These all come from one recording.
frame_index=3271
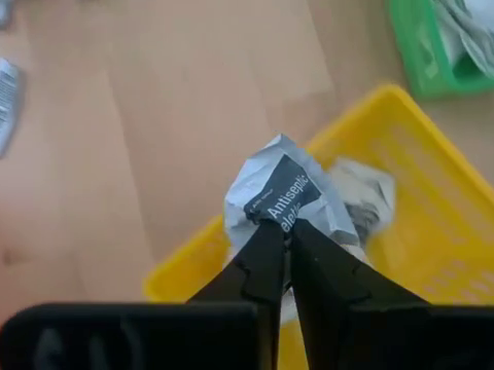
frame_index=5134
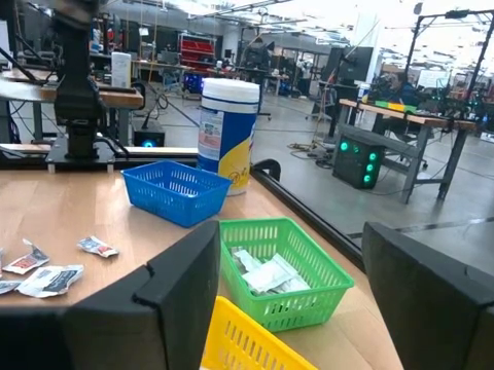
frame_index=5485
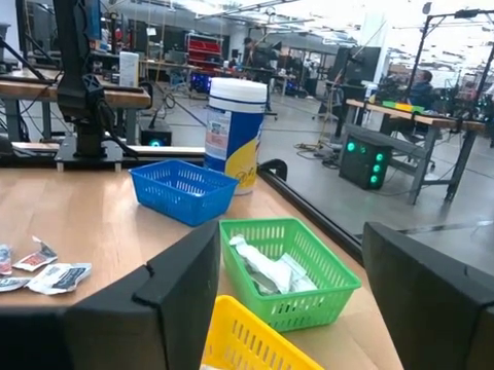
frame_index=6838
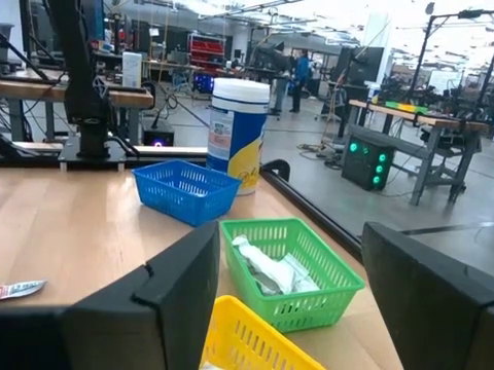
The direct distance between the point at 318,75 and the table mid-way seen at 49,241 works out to 4397 millimetres.
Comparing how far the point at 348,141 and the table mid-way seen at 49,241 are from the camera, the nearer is the table mid-way seen at 49,241.
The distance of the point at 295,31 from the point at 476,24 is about 1962 millimetres.
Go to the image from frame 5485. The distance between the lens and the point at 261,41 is 4118 millimetres.
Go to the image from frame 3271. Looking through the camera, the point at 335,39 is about 217 millimetres away.
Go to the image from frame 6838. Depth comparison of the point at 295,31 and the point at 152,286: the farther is the point at 295,31.
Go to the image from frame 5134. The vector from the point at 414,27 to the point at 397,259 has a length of 4440 millimetres.
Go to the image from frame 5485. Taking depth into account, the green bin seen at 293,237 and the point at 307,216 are 187 millimetres apart.
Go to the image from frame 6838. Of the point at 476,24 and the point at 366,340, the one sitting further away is the point at 476,24.
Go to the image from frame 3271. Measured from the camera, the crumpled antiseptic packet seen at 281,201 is 109 millimetres away.
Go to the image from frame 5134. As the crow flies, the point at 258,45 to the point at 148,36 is 1312 millimetres.
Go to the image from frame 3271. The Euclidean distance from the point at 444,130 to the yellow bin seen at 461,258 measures 81 millimetres.
